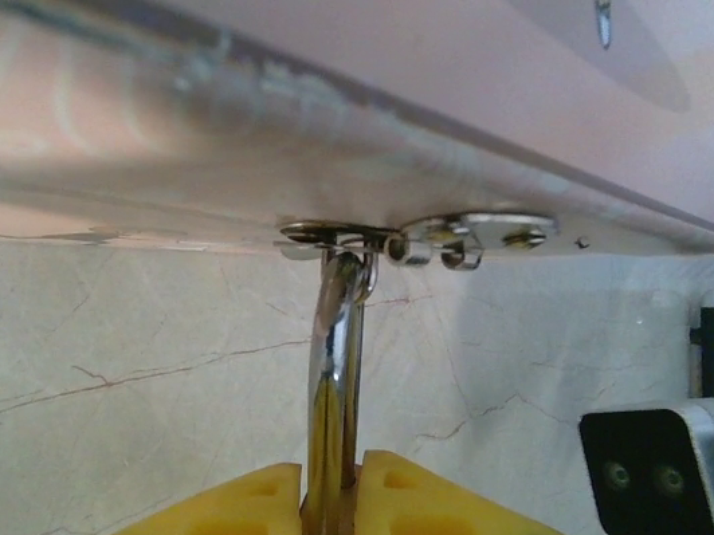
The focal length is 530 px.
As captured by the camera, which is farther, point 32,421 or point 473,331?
point 473,331

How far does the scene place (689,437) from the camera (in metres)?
0.15

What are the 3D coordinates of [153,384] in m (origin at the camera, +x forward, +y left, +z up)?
(0.107, 0.043, -0.024)

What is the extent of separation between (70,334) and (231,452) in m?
0.05

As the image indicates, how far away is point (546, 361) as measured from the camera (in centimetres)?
24.1

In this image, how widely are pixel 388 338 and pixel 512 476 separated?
0.10m

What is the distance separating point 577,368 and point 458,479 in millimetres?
111

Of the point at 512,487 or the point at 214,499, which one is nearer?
the point at 214,499

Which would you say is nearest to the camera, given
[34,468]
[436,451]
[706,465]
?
[34,468]

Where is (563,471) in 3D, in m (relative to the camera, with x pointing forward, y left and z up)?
(0.249, -0.097, -0.096)

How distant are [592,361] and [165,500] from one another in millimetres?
238

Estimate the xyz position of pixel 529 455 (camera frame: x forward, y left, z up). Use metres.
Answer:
(0.225, -0.073, -0.080)

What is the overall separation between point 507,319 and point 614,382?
127 millimetres

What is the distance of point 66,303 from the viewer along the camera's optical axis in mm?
95

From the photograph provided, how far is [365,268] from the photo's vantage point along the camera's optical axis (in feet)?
0.24

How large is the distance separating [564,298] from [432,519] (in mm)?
209

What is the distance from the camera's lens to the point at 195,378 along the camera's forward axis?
114 millimetres

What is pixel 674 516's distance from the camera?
152 millimetres

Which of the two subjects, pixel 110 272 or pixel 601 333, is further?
pixel 601 333

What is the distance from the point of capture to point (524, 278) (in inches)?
9.02

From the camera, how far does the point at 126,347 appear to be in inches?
4.07

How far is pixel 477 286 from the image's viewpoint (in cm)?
20.1

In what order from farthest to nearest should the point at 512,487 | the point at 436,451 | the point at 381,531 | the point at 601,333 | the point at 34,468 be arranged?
the point at 601,333 → the point at 512,487 → the point at 436,451 → the point at 34,468 → the point at 381,531
